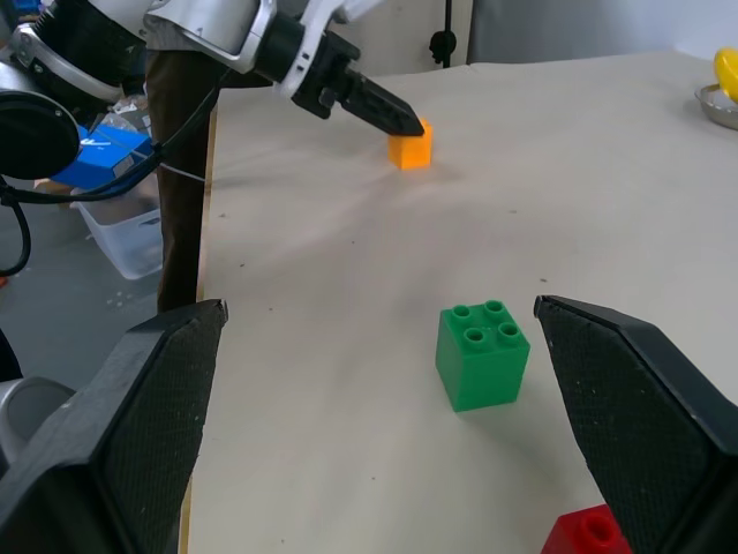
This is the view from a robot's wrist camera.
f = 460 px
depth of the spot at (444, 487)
0.183 metres
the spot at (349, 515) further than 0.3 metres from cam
No
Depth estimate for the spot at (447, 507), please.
0.177 metres
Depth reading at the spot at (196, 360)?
0.084 metres
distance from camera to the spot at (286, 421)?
0.212 metres
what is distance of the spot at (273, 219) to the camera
0.360 metres
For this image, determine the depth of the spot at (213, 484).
0.188 metres
